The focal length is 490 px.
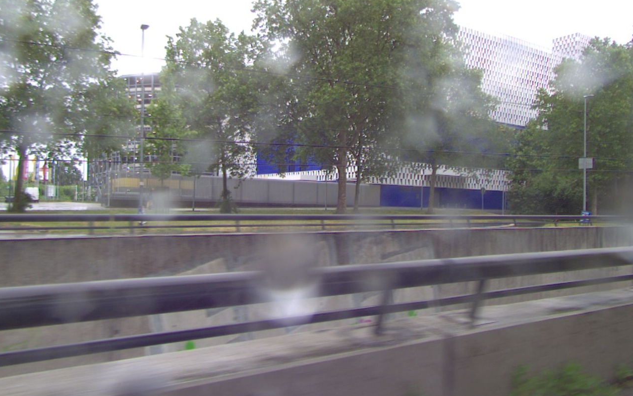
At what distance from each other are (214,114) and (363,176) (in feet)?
66.1

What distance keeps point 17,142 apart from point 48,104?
10.8 feet

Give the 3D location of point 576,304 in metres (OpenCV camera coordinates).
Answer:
(9.56, 3.82, 19.13)

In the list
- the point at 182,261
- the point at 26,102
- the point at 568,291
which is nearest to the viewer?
the point at 182,261

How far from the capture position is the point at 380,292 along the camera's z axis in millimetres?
13260

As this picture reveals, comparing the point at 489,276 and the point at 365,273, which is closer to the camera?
the point at 365,273

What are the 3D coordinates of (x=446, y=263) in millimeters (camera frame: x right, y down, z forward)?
(3778, 1852, 14779)

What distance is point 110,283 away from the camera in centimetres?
908

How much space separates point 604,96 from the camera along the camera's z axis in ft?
149

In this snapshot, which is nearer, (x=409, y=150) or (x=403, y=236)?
(x=403, y=236)

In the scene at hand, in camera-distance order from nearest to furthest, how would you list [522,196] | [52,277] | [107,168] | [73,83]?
[52,277], [73,83], [107,168], [522,196]

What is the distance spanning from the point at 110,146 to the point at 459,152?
3992 centimetres

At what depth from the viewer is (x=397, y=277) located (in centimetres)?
1366

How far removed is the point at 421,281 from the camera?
14.2m

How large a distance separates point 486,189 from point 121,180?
57237 millimetres

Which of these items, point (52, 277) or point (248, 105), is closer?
point (52, 277)

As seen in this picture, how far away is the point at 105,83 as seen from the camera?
33361 mm

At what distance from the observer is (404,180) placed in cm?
6963

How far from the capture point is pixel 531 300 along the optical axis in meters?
17.4

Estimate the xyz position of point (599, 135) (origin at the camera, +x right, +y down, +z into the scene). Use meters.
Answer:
(23.96, -5.09, 44.15)

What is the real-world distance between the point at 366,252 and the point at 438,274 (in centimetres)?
291

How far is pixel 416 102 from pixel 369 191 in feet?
90.5

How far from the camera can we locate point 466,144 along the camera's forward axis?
56738 millimetres
